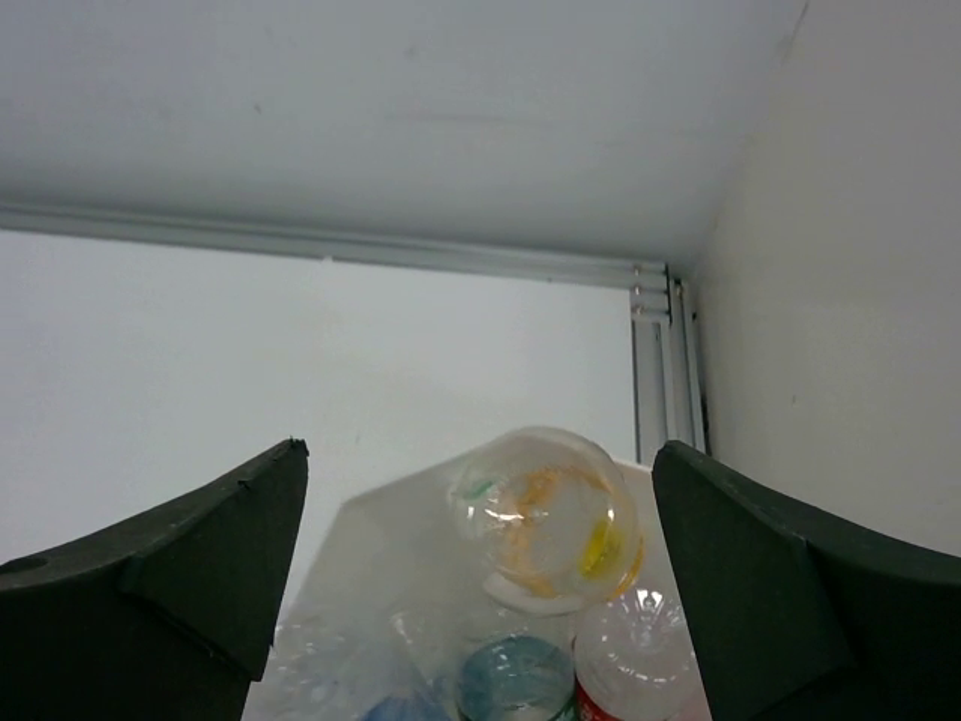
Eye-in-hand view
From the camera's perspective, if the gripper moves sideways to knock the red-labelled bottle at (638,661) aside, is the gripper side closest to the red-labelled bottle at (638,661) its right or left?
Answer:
right
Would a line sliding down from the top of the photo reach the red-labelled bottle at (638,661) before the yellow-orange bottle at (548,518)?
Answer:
no
